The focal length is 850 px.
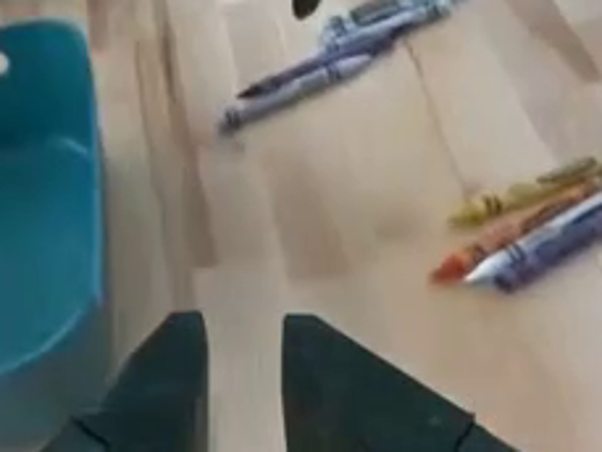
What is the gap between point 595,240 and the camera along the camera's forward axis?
1.289ft

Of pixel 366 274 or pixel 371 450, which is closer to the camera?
pixel 371 450

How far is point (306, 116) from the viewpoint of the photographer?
1.520 ft

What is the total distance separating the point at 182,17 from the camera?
533 millimetres

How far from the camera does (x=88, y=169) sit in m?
0.445

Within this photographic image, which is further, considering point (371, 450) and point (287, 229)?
point (287, 229)

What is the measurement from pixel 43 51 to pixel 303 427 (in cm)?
36.9

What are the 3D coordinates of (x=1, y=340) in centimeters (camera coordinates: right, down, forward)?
(-14.1, 5.4, 38.5)

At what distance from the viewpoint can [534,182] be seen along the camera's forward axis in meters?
0.415

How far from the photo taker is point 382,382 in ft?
0.282

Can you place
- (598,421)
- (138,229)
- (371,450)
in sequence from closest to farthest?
(371,450), (598,421), (138,229)

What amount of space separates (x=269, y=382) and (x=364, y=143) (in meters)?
0.143

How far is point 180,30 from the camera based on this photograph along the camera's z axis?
0.525 meters

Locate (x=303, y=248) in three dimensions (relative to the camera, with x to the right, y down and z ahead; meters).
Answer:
(0.000, 0.010, 0.408)

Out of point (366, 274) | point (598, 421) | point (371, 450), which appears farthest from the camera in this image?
point (366, 274)

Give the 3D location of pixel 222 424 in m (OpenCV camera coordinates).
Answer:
(-0.034, 0.082, 0.355)

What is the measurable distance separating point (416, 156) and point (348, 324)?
0.341 ft

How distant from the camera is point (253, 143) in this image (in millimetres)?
456

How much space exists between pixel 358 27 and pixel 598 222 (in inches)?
7.15

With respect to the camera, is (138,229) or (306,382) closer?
(306,382)

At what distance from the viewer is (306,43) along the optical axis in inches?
19.71

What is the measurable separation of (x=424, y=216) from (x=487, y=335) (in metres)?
0.068

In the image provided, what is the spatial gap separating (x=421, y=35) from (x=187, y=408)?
1.449 feet
